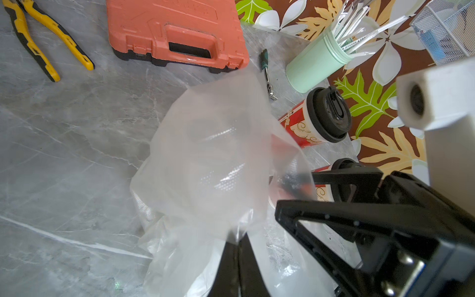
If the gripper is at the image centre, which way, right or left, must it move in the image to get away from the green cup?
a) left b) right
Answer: a
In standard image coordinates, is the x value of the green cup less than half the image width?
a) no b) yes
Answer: a
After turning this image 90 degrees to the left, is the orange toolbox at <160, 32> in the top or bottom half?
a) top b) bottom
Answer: b
